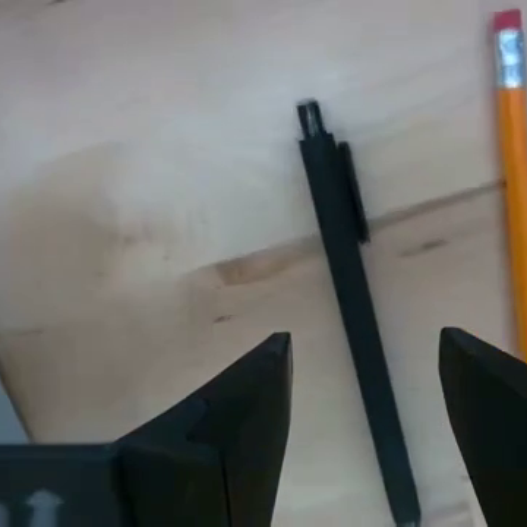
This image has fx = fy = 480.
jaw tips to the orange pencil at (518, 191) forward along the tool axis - 37 millimetres.
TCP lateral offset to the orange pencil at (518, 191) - 46 millimetres to the right.
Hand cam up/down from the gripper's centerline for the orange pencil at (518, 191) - Up.
